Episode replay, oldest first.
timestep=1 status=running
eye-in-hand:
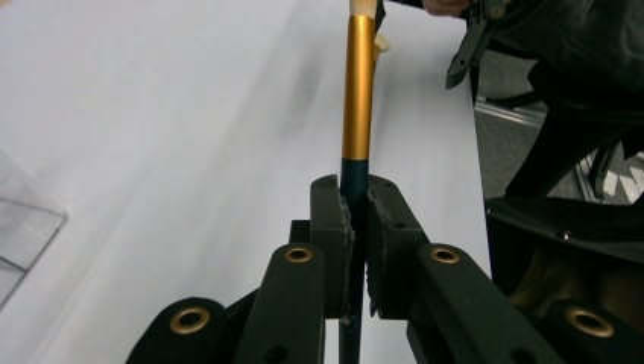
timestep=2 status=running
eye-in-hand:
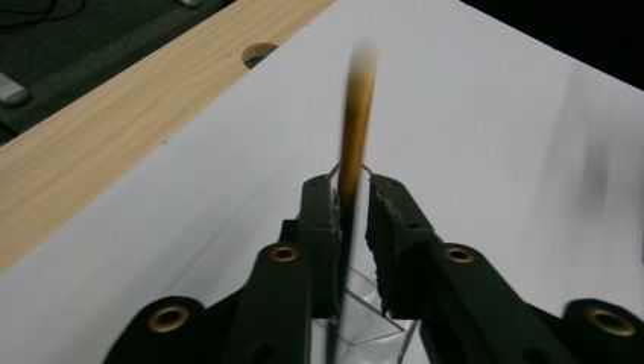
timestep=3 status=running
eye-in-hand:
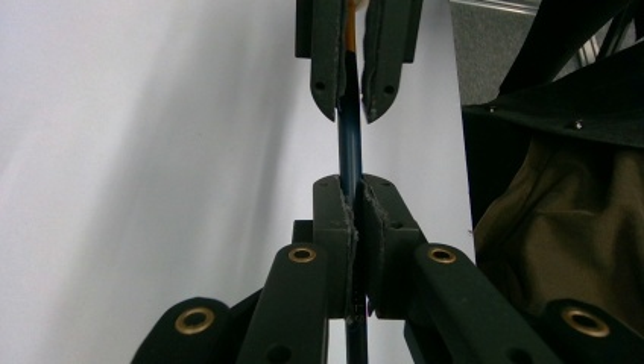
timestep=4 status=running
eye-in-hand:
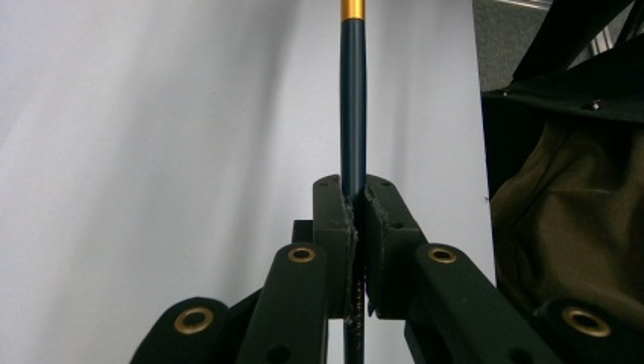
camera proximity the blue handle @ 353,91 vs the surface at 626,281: The blue handle @ 353,91
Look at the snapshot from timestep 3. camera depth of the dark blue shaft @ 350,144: 9.7 cm
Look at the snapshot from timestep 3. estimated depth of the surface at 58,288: 17.0 cm
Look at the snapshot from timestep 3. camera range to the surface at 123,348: 16.3 cm
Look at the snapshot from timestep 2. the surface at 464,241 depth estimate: 25.2 cm
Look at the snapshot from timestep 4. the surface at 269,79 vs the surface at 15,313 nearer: The surface at 15,313
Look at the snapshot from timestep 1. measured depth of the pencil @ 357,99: 9.3 cm
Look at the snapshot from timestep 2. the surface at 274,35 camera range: 36.9 cm
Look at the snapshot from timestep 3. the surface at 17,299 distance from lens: 16.6 cm
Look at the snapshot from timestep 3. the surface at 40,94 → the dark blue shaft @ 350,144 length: 22.4 cm
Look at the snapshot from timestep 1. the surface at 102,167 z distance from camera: 25.3 cm
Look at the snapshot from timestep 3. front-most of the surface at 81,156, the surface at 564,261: The surface at 81,156
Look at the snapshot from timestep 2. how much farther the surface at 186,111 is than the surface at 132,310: 10.5 cm
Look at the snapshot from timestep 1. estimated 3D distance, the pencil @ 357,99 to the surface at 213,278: 17.7 cm
